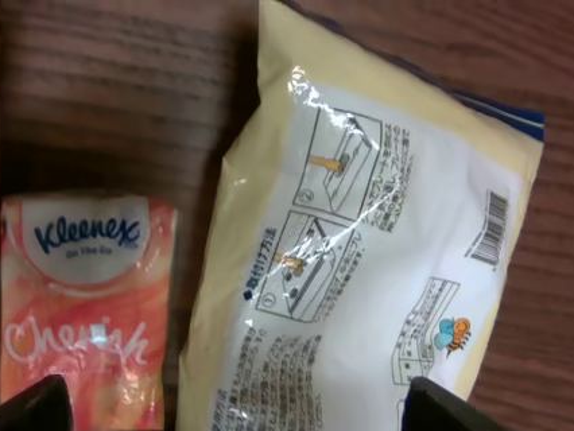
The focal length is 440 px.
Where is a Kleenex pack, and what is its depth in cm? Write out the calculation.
Pixel: (88, 310)
Edges: (1, 311), (167, 316)
Size in pixels = √((167 − 1)² + (316 − 311)²) = 166 px
Actual size ≈ 4.7 cm
Distance from the camera = focal length × actual size / size in pixels = 440 × 4.7 / 166 = 12.5 cm
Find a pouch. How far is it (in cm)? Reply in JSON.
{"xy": [373, 268], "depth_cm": 13.3}
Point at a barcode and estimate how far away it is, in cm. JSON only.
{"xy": [492, 224], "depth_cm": 15.2}
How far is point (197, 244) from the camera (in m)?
0.161
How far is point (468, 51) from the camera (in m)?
0.168
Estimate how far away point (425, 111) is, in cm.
13.2
